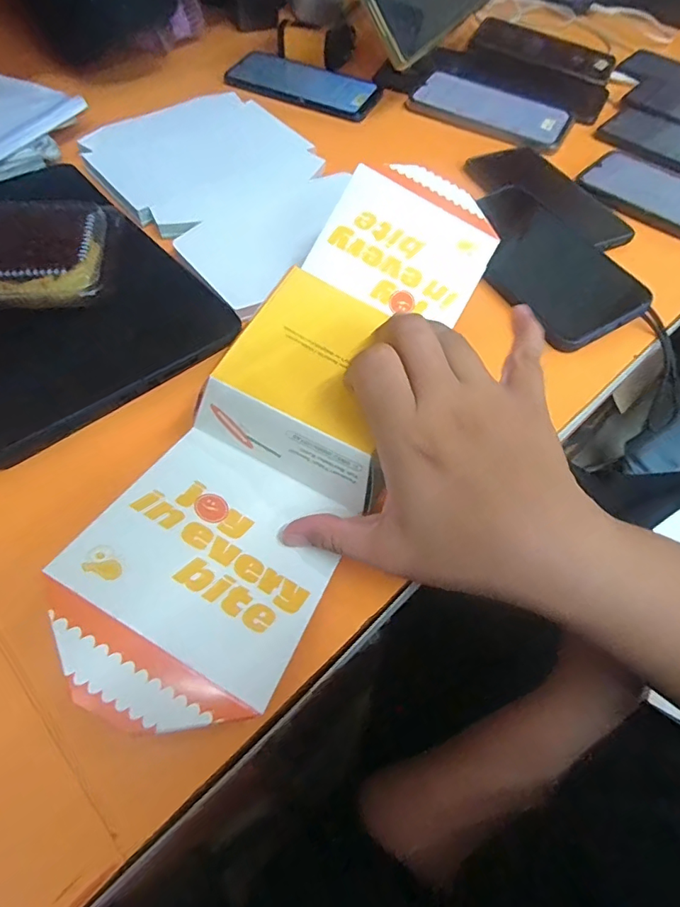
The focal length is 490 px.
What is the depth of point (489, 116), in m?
0.52
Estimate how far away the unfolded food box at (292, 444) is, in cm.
27.1
